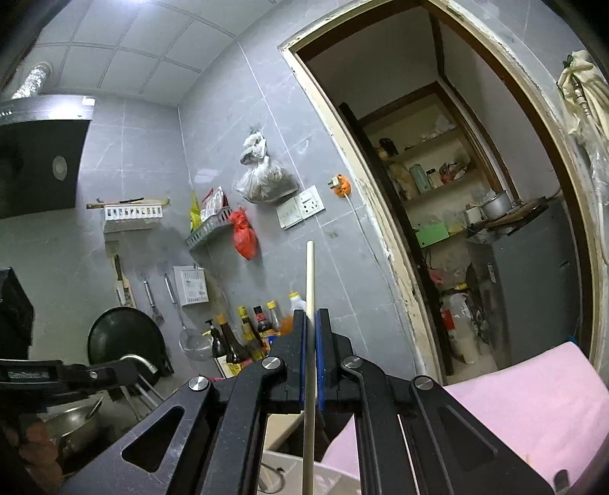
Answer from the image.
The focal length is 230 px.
distance from camera to point (355, 323):
72.1 centimetres.
point (475, 187) depth estimate:
148.3 centimetres.
which nearer point (420, 243) or point (193, 257):
Point (193, 257).
point (371, 341) to point (420, 243) straight line:
117.6 centimetres.
measured depth of point (262, 112):
79.4 centimetres.
camera-to-point (371, 341) distance:
69.9 centimetres.
camera-to-point (462, 309) distance:
127.7 centimetres.
